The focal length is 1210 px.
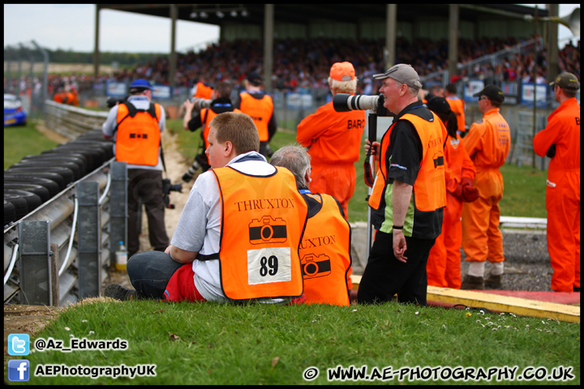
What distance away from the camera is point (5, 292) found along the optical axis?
844cm

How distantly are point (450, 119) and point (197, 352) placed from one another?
663 centimetres

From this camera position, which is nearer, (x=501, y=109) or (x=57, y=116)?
(x=501, y=109)

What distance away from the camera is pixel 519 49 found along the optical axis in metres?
48.4

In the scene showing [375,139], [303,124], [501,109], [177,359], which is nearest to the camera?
[177,359]

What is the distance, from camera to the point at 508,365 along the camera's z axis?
590 cm

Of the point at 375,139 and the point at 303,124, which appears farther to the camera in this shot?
the point at 303,124

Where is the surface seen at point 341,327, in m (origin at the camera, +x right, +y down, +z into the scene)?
(0.28, 0.74, 6.77)

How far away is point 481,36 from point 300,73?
1138 centimetres

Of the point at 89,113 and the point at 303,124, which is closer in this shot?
the point at 303,124

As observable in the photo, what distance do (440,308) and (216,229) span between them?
7.14ft

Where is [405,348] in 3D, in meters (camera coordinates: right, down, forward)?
(0.59, 0.79, 6.27)

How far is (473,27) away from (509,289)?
6463cm

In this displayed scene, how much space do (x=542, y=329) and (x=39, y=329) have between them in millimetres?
3094

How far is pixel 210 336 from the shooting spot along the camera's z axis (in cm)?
632

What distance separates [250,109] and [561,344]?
1040cm

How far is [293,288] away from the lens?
727 centimetres

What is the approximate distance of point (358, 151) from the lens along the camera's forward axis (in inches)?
484

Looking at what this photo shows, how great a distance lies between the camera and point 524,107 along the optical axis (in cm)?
3550

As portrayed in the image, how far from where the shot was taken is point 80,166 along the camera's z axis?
15.1 meters

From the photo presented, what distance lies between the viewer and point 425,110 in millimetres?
8383

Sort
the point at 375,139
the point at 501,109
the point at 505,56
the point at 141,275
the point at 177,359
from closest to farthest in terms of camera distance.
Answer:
the point at 177,359, the point at 141,275, the point at 375,139, the point at 501,109, the point at 505,56

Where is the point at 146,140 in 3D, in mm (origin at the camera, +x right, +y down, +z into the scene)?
(-1904, -705, 15875)
